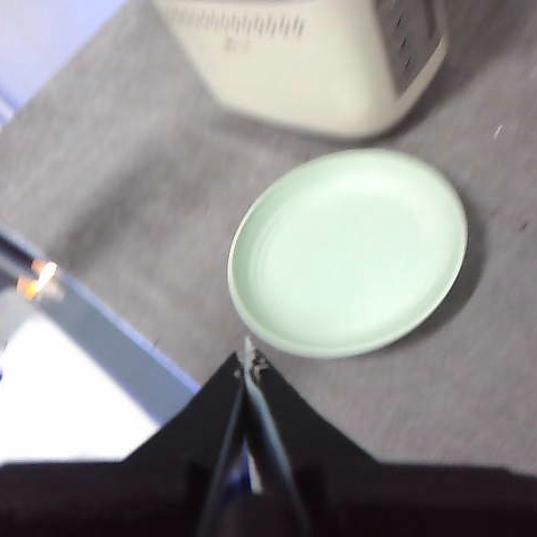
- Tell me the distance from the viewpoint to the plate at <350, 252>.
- 0.433 meters.
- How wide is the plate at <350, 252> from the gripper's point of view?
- 0.200 meters.
